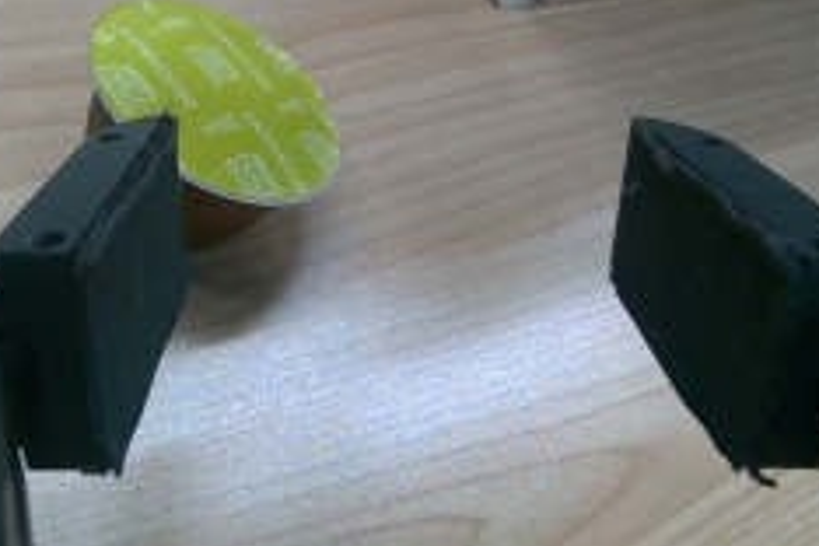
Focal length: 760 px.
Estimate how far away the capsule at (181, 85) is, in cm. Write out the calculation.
Physical span ≈ 4.9 cm
Opposite edges: (115, 12), (289, 204)
Apparent span = sqrt((289 - 115)^2 + (204 - 12)^2) = 259 px
Depth = focal length * physical span / apparent span = 760 * 4.9 / 259 = 14.4 cm
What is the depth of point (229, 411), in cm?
14.9
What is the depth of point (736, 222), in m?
0.081
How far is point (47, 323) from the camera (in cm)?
7.3
